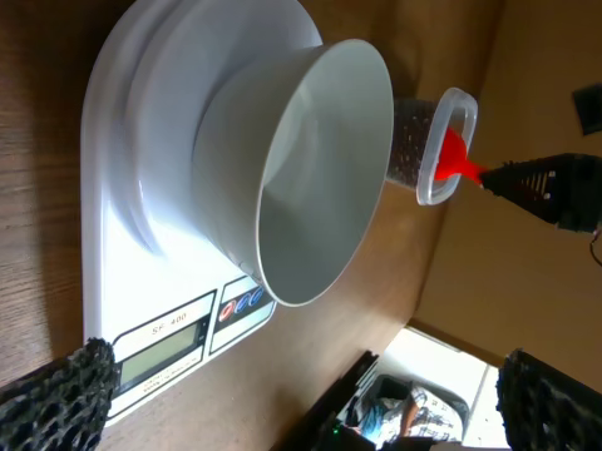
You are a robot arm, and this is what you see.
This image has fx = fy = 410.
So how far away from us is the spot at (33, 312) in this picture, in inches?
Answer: around 6.8 inches
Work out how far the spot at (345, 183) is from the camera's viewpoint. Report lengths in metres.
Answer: around 0.237 metres
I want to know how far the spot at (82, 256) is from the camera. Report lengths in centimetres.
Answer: around 17.2 centimetres
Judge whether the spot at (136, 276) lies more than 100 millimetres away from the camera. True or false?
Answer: true
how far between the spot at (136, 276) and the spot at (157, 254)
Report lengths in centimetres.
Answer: around 1.4 centimetres
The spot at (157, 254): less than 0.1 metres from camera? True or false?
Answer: false
